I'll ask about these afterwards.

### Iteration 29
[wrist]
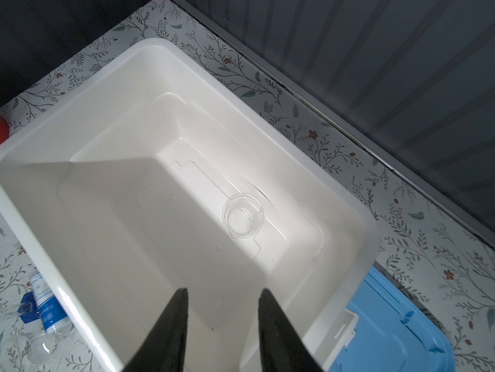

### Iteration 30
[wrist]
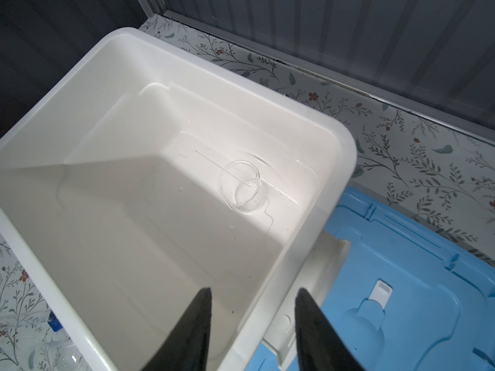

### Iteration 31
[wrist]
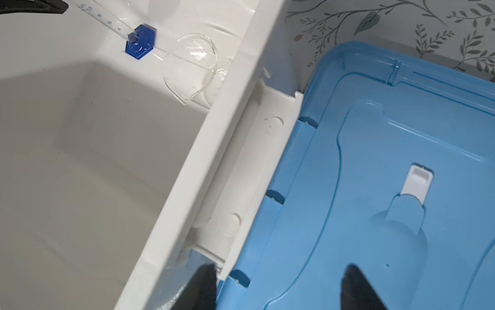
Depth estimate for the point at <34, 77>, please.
about 37.0 centimetres

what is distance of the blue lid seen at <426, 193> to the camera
about 26.0 centimetres

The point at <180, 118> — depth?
about 35.9 centimetres

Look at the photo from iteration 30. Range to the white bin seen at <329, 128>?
about 16.4 centimetres

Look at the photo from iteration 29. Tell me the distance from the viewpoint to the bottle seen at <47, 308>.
about 26.7 centimetres

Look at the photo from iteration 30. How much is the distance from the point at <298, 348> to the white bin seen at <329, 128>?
about 13.8 centimetres

